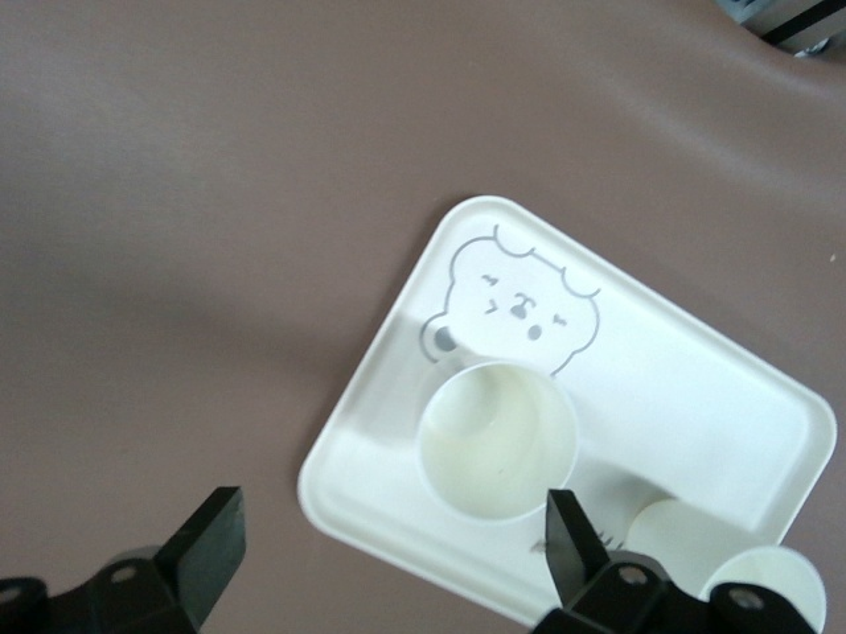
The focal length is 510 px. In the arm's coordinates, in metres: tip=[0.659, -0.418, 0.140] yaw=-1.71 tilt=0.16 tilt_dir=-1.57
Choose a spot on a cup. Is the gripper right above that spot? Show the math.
Cup: at (497, 435)
Spot straight below the gripper: (373, 413)
Gap right in the picture ≈ 0.076 m
Gap up in the picture ≈ -0.018 m
Picture right, in the arm's axes = (cos(yaw), sin(yaw)) = (cos(-1.71), sin(-1.71)) = (-0.139, -0.990)
Picture up, in the arm's axes = (-sin(yaw), cos(yaw)) = (0.990, -0.139)
Move = gap right × picture right + gap up × picture up = 0.076 × (-0.139, -0.990) + (-0.018) × (0.990, -0.139) = (-0.028, -0.073) m
Target = tip + move = (0.659, -0.418) + (-0.028, -0.073) = (0.631, -0.491) m
Length of the move = √((-0.028)² + (-0.073)²) = 0.078 m
Lined up (within 0.02 m)? 0.078 ≥ 0.02, so no
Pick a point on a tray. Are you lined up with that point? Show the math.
Tray: at (689, 419)
Spot straight below the gripper: (373, 413)
Gap right in the picture ≈ 0.205 m
Gap up in the picture ≈ -0.016 m
Picture right, in the arm's axes = (cos(yaw), sin(yaw)) = (cos(-1.71), sin(-1.71)) = (-0.139, -0.990)
Picture up, in the arm's axes = (-sin(yaw), cos(yaw)) = (0.990, -0.139)
Move = gap right × picture right + gap up × picture up = 0.205 × (-0.139, -0.990) + (-0.016) × (0.990, -0.139) = (-0.044, -0.201) m
Target = tip + move = (0.659, -0.418) + (-0.044, -0.201) = (0.615, -0.619) m
Length of the move = √((-0.044)² + (-0.201)²) = 0.206 m
Lined up (within 0.02 m)? 0.206 ≥ 0.02, so no
